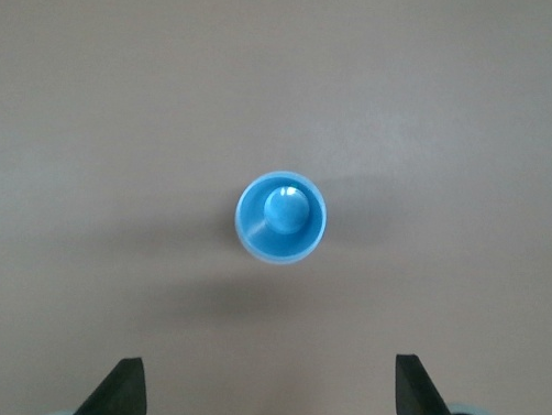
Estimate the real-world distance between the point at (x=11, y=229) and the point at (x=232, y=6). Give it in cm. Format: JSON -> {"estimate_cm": 37.3}
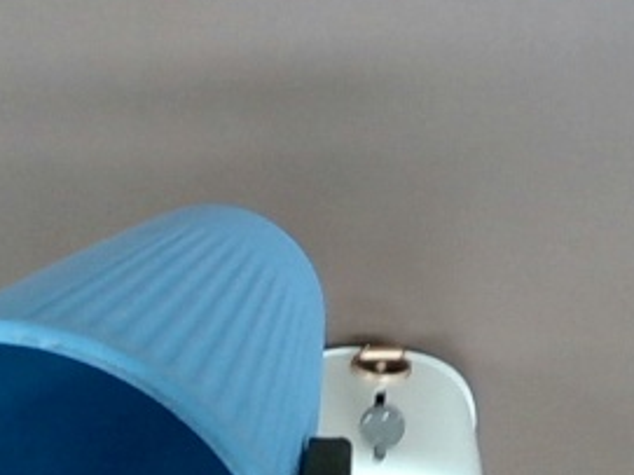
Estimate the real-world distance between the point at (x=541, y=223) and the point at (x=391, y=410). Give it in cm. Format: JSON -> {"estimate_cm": 17.7}
